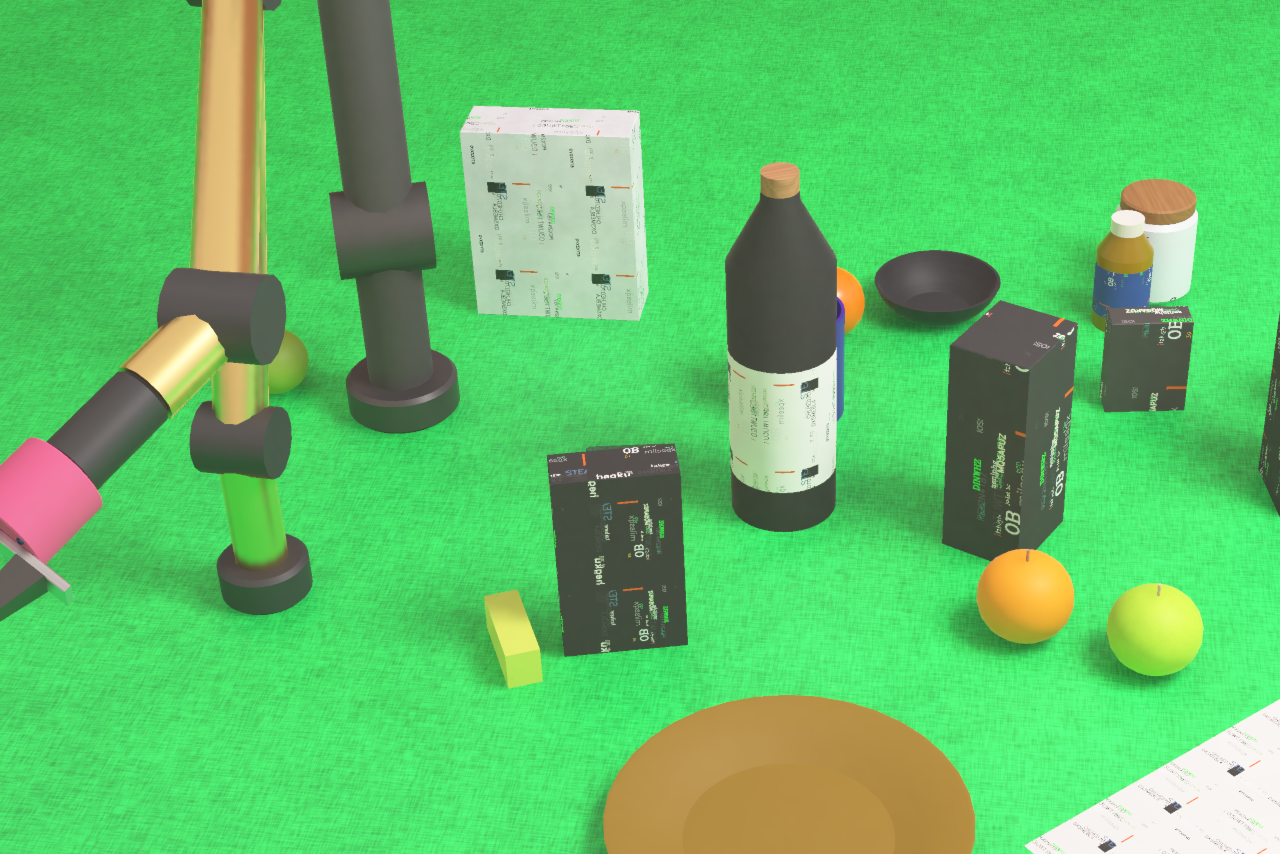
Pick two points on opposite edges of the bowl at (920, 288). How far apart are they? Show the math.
Actual size ~ 11.5 cm
Edge pixels: (877, 288), (998, 288)
Size in pixels = 998 - 877 = 121 px
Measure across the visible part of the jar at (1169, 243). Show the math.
Actual size ~ 11.4 cm
Edge pixels: (1147, 179), (1187, 291)
Size in pixels = sqrt((1187 - 1147)**2 + (291 - 179)**2) = 119 px
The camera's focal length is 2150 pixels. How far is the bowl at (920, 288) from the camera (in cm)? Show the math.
Depth = focal length * actual size / size in pixels = 2150 * 11.5 / 121 = 204.3 cm
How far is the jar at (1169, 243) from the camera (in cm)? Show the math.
Depth = focal length * actual size / size in pixels = 2150 * 11.4 / 119 = 206.0 cm
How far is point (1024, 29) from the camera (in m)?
2.620
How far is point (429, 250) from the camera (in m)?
1.851
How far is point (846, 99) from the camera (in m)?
2.478
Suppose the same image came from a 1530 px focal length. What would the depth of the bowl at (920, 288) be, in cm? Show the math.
Depth = focal length * actual size / size in pixels = 1530 * 11.5 / 121 = 145.4 cm
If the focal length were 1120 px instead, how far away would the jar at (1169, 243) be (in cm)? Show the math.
Depth = focal length * actual size / size in pixels = 1120 * 11.4 / 119 = 107.3 cm
